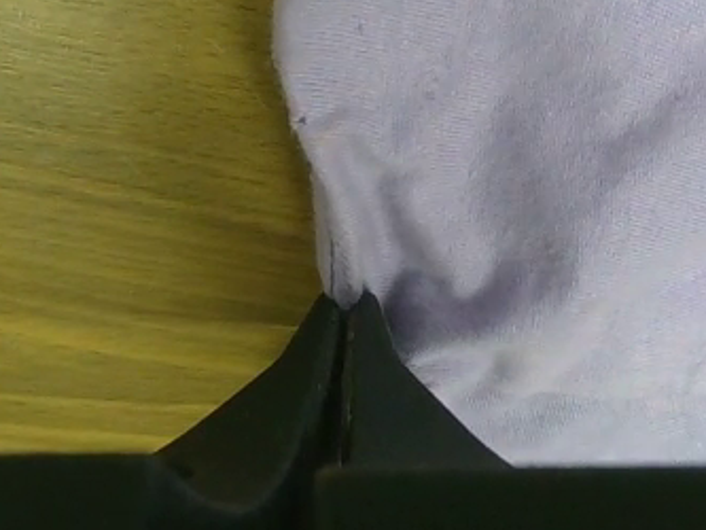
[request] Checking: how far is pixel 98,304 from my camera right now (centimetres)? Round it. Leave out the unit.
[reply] 15
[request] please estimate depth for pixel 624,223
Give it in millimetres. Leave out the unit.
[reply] 143
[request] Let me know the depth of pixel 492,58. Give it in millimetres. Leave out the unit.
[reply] 126
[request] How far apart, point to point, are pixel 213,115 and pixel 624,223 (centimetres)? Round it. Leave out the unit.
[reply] 7
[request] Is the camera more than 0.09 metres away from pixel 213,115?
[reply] yep
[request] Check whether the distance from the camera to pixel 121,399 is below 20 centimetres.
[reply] yep
